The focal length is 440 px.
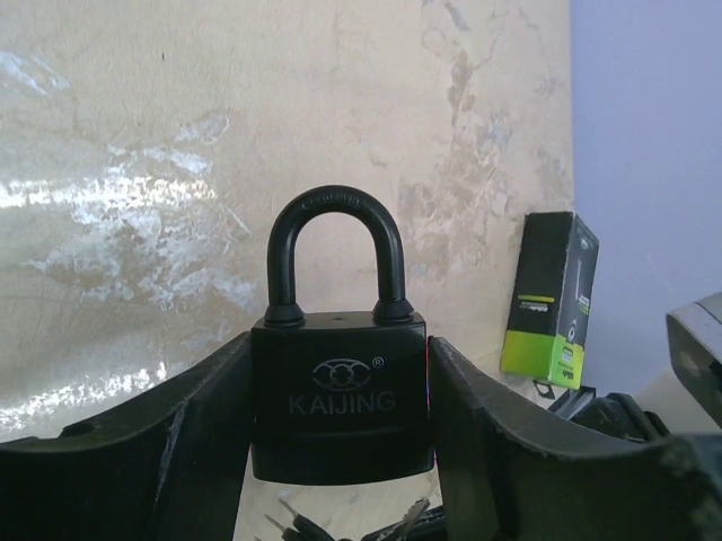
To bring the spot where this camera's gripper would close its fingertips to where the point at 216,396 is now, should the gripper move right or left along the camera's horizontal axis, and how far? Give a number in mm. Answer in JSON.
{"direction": "left", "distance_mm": 26}

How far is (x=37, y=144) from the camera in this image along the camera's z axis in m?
0.176

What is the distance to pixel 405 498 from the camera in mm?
363

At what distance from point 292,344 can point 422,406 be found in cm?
4.2

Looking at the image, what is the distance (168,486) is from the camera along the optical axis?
2.90 inches

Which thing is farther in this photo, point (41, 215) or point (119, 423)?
point (41, 215)

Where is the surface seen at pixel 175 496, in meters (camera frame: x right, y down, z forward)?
(-0.034, 0.039, 0.076)

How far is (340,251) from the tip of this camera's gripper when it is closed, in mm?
156

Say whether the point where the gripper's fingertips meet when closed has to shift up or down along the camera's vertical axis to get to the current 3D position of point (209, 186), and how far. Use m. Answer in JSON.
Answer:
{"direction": "up", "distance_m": 0.070}

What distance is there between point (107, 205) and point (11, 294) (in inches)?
2.02

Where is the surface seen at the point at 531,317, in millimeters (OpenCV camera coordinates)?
(173, 46, 465)

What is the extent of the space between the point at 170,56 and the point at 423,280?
0.239m

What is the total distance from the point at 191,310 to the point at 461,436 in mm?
173

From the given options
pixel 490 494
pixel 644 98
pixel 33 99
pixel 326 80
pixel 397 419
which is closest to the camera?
pixel 490 494

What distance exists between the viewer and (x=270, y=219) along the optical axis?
25.8 centimetres

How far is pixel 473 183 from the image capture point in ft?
1.376

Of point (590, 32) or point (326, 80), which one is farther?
point (590, 32)

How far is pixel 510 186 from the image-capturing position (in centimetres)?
47.7

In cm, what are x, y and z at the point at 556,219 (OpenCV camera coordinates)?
(20.6, -6.0, 47.9)

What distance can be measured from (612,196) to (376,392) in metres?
0.636

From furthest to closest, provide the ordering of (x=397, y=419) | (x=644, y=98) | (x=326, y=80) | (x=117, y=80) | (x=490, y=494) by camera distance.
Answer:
(x=644, y=98) > (x=326, y=80) > (x=117, y=80) > (x=397, y=419) > (x=490, y=494)

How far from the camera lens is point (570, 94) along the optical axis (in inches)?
23.55

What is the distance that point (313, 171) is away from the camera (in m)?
0.279

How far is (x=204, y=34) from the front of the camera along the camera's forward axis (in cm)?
22.4

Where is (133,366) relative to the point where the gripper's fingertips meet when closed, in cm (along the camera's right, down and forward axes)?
(-10.2, 1.9, 5.8)

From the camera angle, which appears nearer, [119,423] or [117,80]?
[119,423]

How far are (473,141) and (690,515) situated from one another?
41.7 cm
